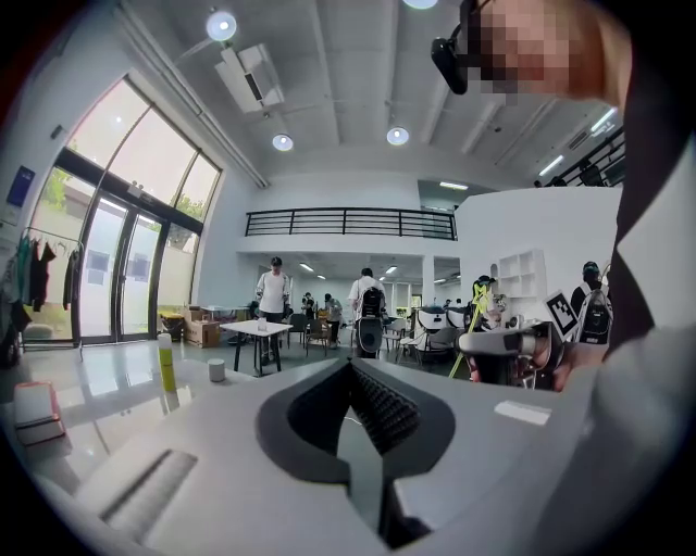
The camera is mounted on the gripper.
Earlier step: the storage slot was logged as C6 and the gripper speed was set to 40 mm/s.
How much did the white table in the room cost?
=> I can't tell the table's price from the photo.
How far off is the spot at (392, 290) from whoever took this picture in m? Just the number.
=> 8.25
Need depth of the spot at (264, 193) from the camera. Measure in m. Just the number.
=> 4.58
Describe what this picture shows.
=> A wide-angle view past a gripper's dark jaws shows a bright, high-ceilinged room with large glass doors, a balcony with a black railing, tables, chairs and several people.
Looking at this photo, what's the depth of the spot at (211, 187) in m? Just the number.
=> 3.23
farther from camera: the spot at (226, 336) or the point located at (216, 371)?
=> spot at (226, 336)
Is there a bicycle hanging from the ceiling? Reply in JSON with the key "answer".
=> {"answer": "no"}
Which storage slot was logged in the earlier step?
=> The storage slot was logged as C6.
